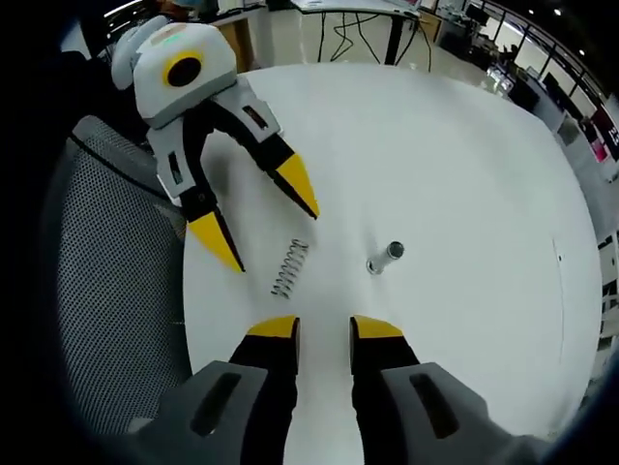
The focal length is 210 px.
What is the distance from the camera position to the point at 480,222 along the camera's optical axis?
0.19 meters

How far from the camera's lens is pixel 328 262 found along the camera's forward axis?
0.595 ft

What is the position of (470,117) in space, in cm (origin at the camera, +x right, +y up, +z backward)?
(30.4, 22.3, -27.4)

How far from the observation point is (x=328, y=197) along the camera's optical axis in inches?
8.11

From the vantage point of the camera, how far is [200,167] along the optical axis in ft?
0.42

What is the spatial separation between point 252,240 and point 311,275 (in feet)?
0.21

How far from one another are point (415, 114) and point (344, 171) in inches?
7.07

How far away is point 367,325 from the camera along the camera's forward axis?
0.09 m

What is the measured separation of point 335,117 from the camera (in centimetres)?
25.4

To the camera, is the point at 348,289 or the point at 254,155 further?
the point at 348,289

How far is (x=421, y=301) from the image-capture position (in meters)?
0.17

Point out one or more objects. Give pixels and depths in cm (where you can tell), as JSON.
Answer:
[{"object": "mesh chair seat", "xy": [117, 290]}, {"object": "loose spring", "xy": [290, 267], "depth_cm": 18.0}]

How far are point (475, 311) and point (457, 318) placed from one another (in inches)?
1.05

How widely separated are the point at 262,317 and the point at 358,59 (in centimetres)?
197.1

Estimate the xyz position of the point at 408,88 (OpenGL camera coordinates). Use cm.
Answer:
(17.6, 27.1, -29.5)

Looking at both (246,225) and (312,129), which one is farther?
(312,129)

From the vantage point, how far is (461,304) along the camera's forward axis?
0.526ft

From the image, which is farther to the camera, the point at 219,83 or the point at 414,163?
the point at 414,163
